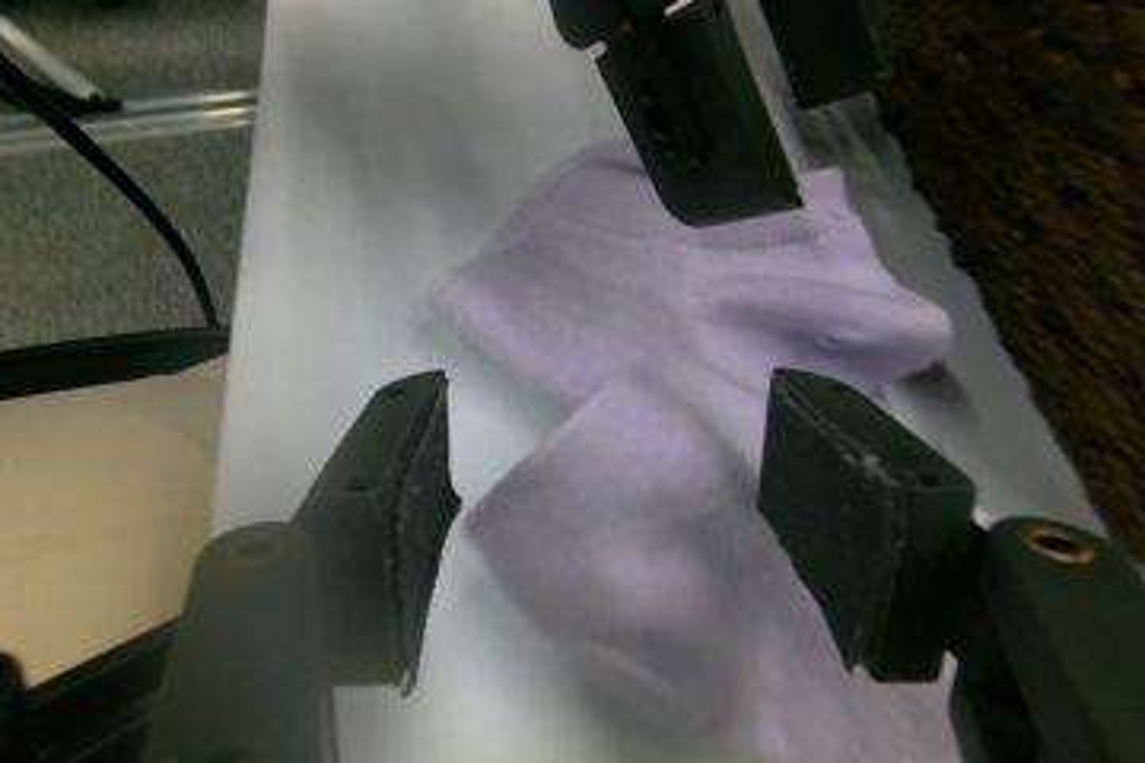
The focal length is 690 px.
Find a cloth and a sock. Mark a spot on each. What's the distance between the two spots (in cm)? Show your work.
Cloth: at (644, 316), depth ≈ 16.0 cm
Sock: at (596, 281), depth ≈ 16.4 cm
Gap in the image plane ≈ 1.4 cm
Depth gap = 16.4 - 16.0 = 0.4 cm
Straight-line distance = sqrt(gap in the image plane^2 + depth gap^2) = sqrt(1.4^2 + 0.4^2) = 1.5 cm
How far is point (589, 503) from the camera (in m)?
0.14
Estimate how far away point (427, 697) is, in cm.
12.8
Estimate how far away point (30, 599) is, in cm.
22.4
